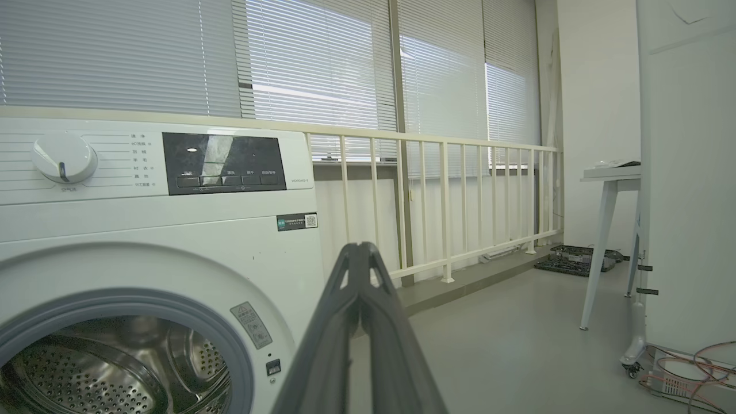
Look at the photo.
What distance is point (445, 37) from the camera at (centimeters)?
Approx. 183.6 centimeters.

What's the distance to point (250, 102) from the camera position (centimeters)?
Approx. 120.6 centimeters.

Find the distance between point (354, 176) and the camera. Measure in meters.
Approx. 1.474 meters.

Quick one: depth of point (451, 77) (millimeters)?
Approx. 1875 millimeters.

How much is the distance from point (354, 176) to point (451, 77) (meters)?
Approx. 1.022 meters.

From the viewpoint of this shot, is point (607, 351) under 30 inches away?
No.

